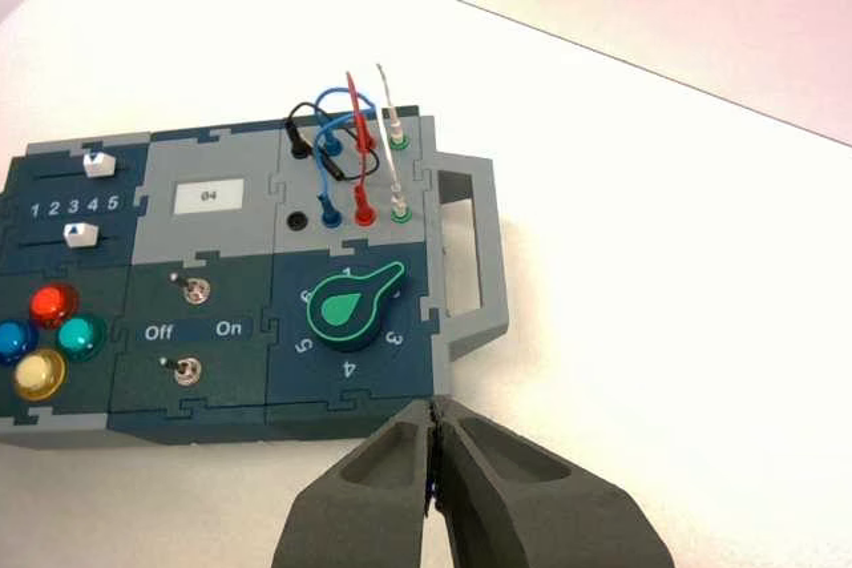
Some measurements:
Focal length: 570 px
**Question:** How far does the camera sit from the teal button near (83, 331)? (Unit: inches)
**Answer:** Close to 13.9 in.

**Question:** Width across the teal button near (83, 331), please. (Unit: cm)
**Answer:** Around 2.6 cm across.

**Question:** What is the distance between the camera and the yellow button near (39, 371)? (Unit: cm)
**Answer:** 34.6 cm, roughly.

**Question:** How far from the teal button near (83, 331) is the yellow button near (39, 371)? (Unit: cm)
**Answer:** It comes to 3.5 cm.

